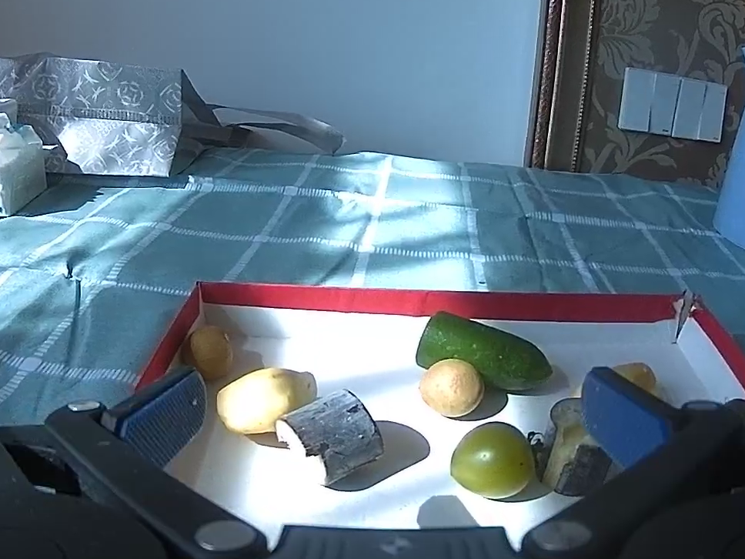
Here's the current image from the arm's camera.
Would the robot find the round brown fruit located at [452, 387] narrow enough for its fingers, which open to 0.08 m?
A: Yes
B: No
A

would the grey patterned bag located at [115, 119] travel farther from the camera or closer to it on its way to the red-rimmed white tray located at [359, 339]?
A: closer
B: farther
A

Horizontal direction for moving the green tomato located at [491, 460] to the grey patterned bag located at [115, 119]? (left/right)
A: right
B: left
B

To get to the grey patterned bag located at [115, 119] in this view, which way must the red-rimmed white tray located at [359, 339] slide, left or right?
A: right
B: left
B

To reach where the green tomato located at [491, 460] sits, must the grey patterned bag located at [115, 119] move closer to the camera or farther from the camera?
A: farther
B: closer
B

quick one: in the image, would the round brown fruit located at [452, 387] go down or up to get to the grey patterned bag located at [115, 119]?
A: up
B: down
A

Within the camera frame, is the red-rimmed white tray located at [359, 339] situated up or down from the green tomato located at [491, 460]?
A: up
B: down
A

